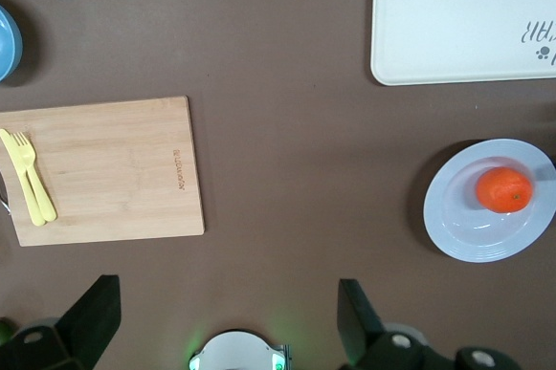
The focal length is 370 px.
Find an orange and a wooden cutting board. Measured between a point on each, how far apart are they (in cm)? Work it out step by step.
Orange: pixel (503, 190), depth ~ 57.1 cm
Wooden cutting board: pixel (117, 166), depth ~ 60.9 cm
Offset across the image ~ 61.3 cm
Depth offset = 60.9 - 57.1 = 3.8 cm
Distance = sqrt(offset across the image**2 + depth offset**2) = sqrt(61.3**2 + 3.8**2) = 61.4 cm
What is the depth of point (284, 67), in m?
0.575
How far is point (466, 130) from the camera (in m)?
0.604
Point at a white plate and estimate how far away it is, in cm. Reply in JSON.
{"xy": [472, 233], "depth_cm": 64.3}
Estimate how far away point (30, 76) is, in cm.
58.1
